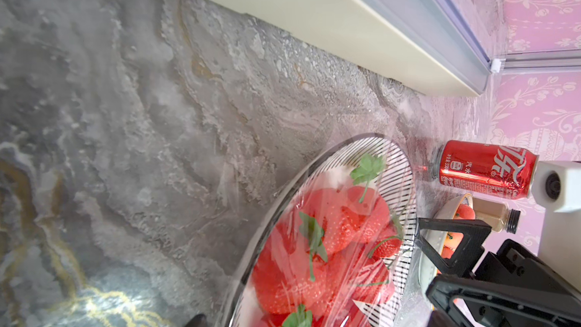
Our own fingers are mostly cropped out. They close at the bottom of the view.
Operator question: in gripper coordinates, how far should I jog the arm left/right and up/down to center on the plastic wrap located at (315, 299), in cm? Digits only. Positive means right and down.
-0.2, 3.1
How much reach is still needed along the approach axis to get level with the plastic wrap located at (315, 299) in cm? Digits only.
3.5
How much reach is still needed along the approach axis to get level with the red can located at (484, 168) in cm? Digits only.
24.9
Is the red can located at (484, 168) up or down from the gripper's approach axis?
down
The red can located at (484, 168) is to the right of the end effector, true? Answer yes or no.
yes
